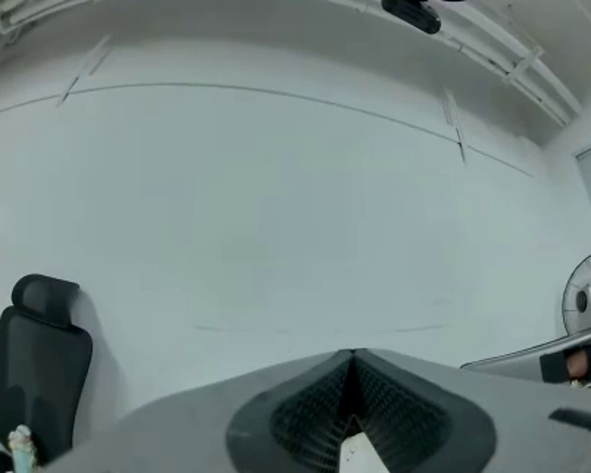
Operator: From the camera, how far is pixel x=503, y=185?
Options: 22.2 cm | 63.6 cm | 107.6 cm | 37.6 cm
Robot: 107.6 cm
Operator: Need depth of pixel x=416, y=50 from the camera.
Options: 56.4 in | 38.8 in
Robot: 56.4 in
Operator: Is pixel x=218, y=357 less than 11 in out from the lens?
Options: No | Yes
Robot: No
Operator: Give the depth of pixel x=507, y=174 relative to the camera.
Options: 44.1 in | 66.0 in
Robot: 44.1 in
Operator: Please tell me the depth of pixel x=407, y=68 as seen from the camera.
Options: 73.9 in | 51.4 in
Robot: 51.4 in
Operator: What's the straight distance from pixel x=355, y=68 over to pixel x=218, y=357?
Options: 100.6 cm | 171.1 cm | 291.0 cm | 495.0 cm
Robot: 171.1 cm
